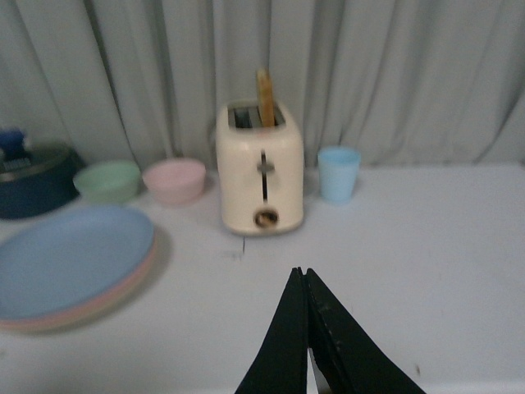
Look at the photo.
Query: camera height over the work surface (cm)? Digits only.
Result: 33.4
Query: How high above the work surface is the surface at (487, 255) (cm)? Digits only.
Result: 0.0
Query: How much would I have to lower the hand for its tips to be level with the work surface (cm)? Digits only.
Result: 26.1
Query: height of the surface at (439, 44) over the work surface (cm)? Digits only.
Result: 25.4
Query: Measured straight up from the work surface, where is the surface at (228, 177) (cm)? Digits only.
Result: 10.7
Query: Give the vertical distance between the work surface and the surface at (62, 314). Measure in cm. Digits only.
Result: 3.5
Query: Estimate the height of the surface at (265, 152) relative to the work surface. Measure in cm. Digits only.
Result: 14.7
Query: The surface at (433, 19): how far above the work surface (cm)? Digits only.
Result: 29.1
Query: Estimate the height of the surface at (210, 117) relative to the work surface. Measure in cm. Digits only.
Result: 12.7
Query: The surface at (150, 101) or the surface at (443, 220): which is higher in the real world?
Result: surface at (150, 101)
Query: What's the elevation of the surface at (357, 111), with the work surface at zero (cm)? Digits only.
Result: 13.5
